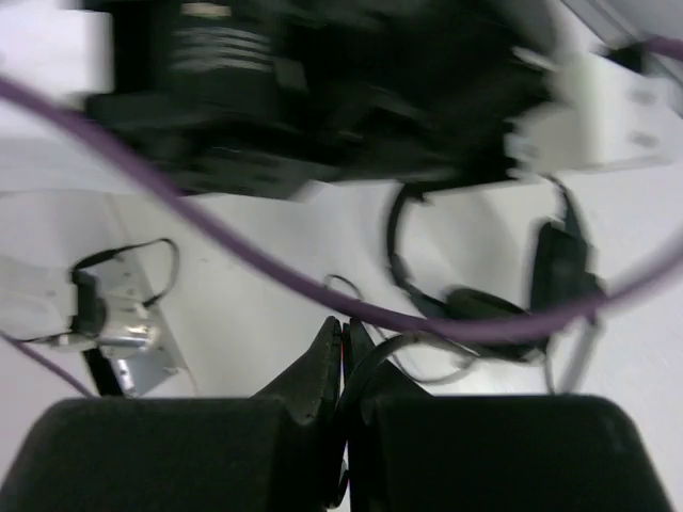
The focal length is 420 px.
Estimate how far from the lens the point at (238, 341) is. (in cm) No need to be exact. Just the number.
54
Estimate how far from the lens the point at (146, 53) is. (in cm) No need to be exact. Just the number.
15
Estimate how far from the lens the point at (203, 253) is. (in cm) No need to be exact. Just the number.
58
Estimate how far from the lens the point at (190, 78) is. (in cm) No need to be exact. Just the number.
14
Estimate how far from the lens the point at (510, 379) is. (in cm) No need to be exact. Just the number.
48
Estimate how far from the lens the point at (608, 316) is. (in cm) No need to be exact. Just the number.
47
